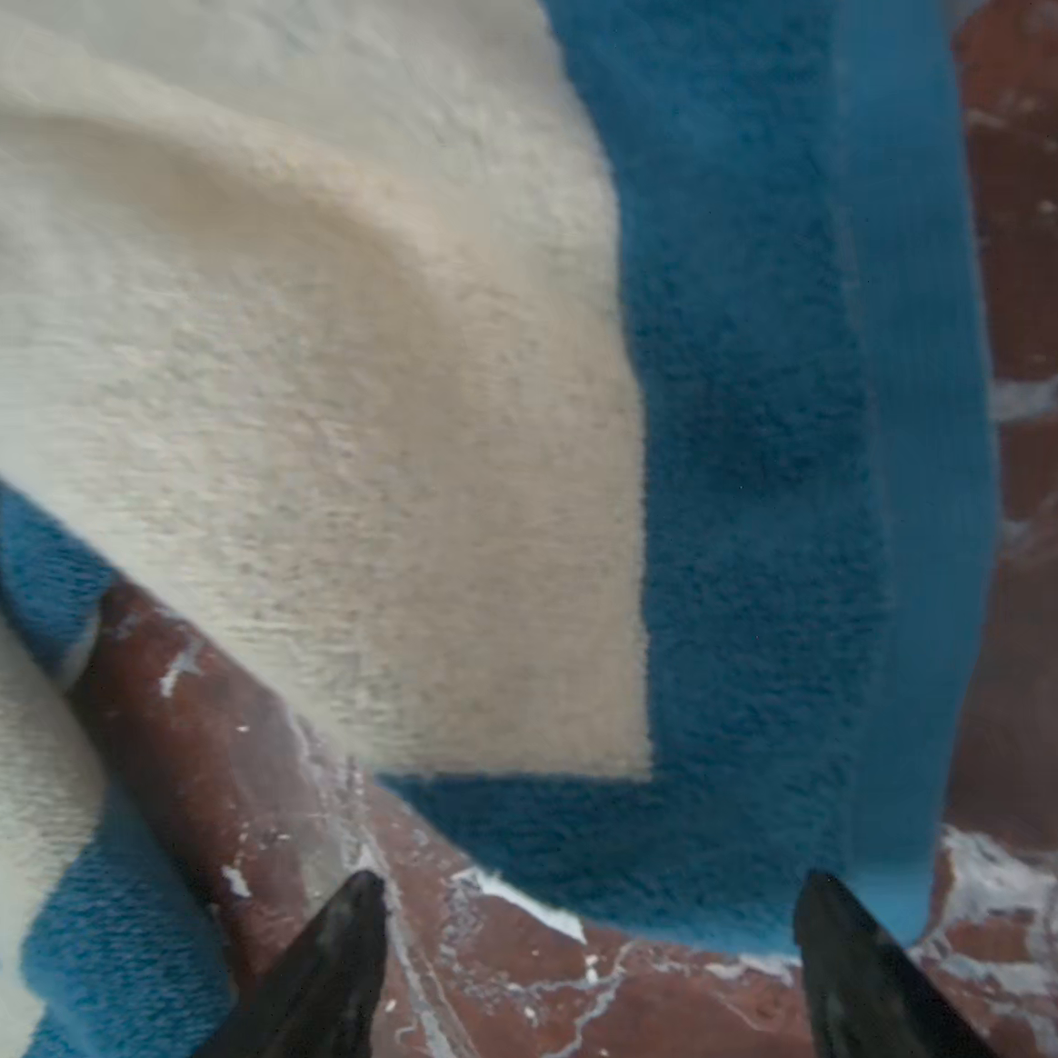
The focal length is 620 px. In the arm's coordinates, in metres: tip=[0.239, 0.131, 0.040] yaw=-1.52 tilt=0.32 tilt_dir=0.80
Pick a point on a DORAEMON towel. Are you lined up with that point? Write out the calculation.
DORAEMON towel: pixel (452, 327)
Where the gripper would land: (577, 900)
Offset right in the picture ≈ -0.023 m
Offset up in the picture ≈ 0.079 m
Picture right, in the arm's axes = (cos(yaw), sin(yaw)) = (cos(-1.52), sin(-1.52)) = (0.051, -0.999)
Picture up, in the arm's axes = (-sin(yaw), cos(yaw)) = (0.999, 0.051)
Move = offset right × picture right + offset up × picture up = -0.023 × (0.051, -0.999) + 0.079 × (0.999, 0.051) = (0.078, 0.027) m
New position = tip + move = (0.239, 0.131) + (0.078, 0.027) = (0.317, 0.158) m
Length of the move = √(0.078² + 0.027²) = 0.083 m
Lined up (within 0.02 m)? 0.083 ≥ 0.02, so no
